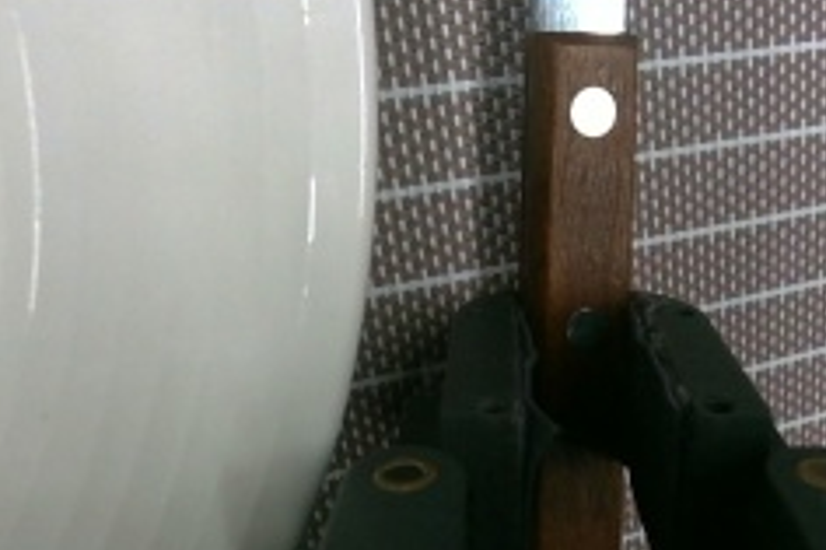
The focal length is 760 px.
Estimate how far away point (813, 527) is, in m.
0.061
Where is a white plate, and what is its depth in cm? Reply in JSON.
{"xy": [75, 120], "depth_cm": 6.2}
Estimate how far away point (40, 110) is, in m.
0.063
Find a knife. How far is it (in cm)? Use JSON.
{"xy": [579, 43], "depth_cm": 7.8}
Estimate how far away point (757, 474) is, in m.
0.071
